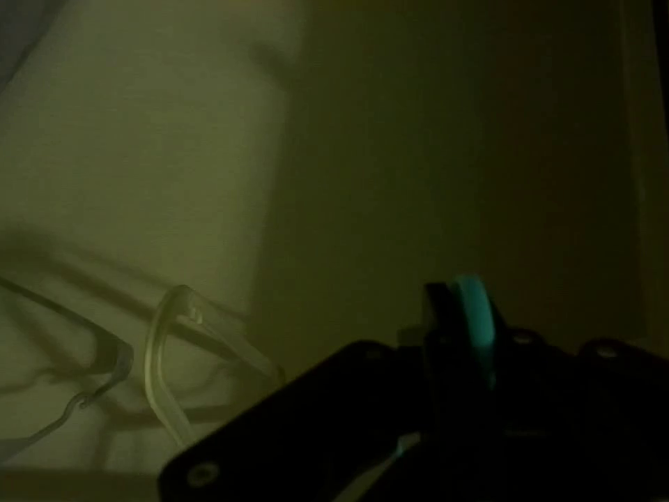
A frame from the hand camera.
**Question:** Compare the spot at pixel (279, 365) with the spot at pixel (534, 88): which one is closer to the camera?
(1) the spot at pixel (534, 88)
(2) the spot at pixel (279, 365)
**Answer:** 2

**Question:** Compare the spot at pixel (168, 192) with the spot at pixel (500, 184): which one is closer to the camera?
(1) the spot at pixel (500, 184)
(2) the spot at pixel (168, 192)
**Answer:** 2

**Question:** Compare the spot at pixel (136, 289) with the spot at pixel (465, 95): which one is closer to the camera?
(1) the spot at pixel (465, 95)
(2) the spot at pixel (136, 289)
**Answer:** 2

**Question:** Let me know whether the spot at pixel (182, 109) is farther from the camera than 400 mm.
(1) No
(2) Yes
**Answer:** 2

